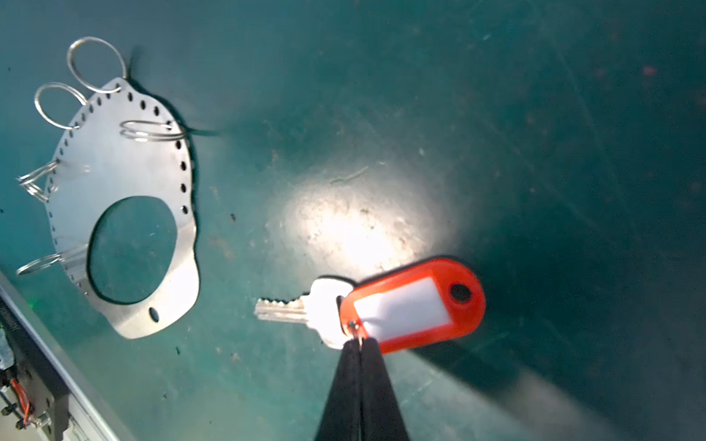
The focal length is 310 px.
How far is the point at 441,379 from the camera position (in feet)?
0.343

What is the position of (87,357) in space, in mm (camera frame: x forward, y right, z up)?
(249, -201, -95)

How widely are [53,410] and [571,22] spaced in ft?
1.359

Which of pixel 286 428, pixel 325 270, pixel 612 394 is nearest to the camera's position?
pixel 612 394

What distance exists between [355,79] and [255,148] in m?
0.048

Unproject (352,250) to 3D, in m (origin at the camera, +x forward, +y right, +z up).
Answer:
(0.107, 0.000, -0.009)

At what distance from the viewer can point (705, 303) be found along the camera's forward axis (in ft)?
0.222

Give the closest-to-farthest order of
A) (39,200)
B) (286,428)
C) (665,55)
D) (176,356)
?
(665,55)
(286,428)
(176,356)
(39,200)

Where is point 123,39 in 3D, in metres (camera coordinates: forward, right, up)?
(0.133, -0.107, 0.079)

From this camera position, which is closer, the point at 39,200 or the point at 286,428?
the point at 286,428

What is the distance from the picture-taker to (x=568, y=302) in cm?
8.0

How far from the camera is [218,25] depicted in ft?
0.348

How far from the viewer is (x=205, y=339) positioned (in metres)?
0.164

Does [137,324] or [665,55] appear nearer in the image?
[665,55]

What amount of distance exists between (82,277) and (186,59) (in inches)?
7.01

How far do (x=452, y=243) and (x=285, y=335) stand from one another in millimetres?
82

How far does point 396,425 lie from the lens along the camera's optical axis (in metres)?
0.069

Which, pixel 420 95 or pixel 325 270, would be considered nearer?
pixel 420 95

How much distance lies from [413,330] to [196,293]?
111 mm

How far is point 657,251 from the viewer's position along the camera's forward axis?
69 millimetres

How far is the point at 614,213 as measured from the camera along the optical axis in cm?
7.0

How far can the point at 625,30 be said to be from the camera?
59mm
